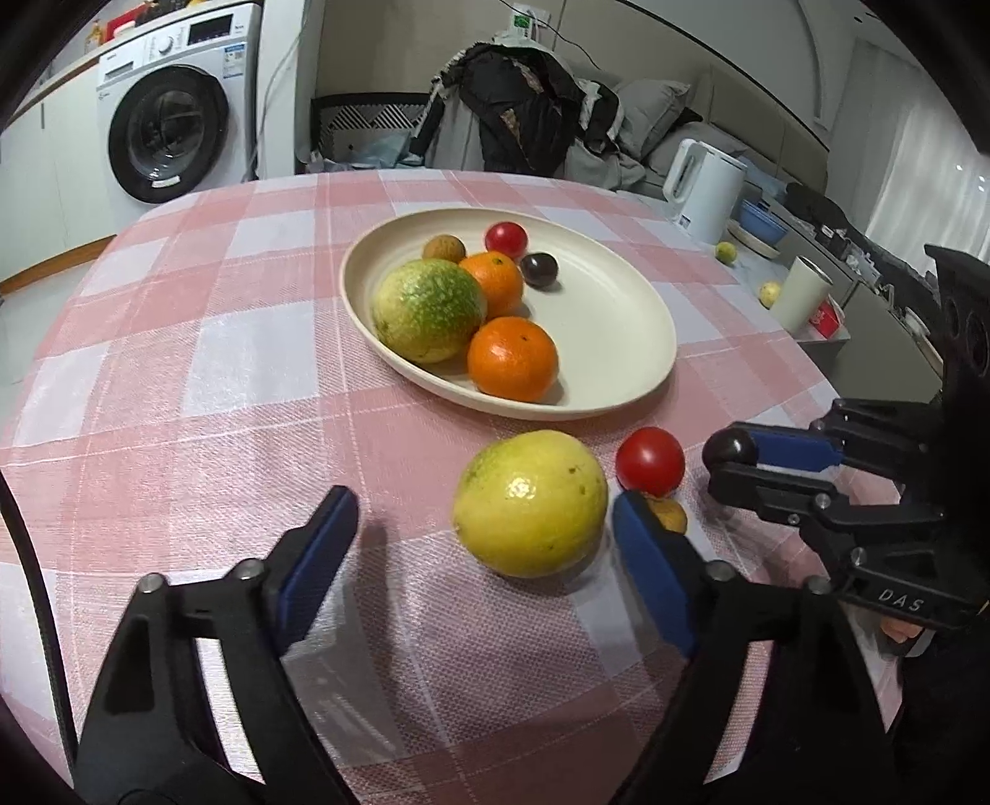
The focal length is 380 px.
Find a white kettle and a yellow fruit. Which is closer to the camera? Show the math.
White kettle: at (703, 186), depth ≈ 65.0 cm
Yellow fruit: at (531, 501), depth ≈ 9.8 cm
Compare the depths: 9.8 < 65.0
Closer to the camera: yellow fruit
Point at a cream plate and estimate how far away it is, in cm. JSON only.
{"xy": [606, 319], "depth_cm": 23.7}
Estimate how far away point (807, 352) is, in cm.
54.7
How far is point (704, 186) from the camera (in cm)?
64.6
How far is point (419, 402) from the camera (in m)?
0.170
